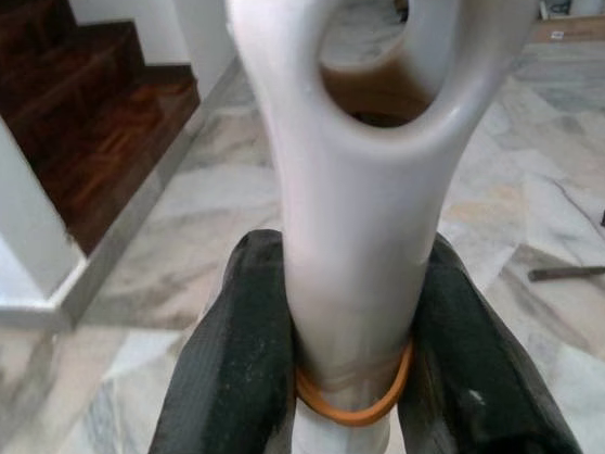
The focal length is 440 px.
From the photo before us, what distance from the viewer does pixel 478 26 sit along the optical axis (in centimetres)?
6.6

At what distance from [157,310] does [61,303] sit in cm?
20.7

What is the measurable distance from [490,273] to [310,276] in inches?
42.33

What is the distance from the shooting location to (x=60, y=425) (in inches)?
34.21

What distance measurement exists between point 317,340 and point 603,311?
3.562 ft

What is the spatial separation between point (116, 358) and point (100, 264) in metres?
0.271

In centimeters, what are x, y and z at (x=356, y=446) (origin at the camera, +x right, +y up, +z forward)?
(1.1, -4.4, 8.8)

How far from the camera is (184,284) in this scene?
1.111 m

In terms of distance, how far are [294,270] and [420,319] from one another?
0.025 metres

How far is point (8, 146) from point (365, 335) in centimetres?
99.9

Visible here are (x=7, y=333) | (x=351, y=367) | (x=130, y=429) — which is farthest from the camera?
(x=7, y=333)

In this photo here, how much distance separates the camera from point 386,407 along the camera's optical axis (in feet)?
0.245

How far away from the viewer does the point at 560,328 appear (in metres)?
0.910

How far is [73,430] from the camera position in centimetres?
85.8

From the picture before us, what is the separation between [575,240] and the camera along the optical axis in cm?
108.7

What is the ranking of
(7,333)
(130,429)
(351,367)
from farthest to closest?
(7,333) > (130,429) > (351,367)

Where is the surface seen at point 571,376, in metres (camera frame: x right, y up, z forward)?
(0.515, -0.285, 0.837)

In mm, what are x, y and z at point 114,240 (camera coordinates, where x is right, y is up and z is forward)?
(-502, -36, 1182)

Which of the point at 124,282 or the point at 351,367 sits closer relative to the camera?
the point at 351,367

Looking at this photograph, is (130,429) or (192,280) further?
(192,280)

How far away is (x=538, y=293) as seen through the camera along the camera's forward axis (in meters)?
0.979

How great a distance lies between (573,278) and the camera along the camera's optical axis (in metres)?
1.000
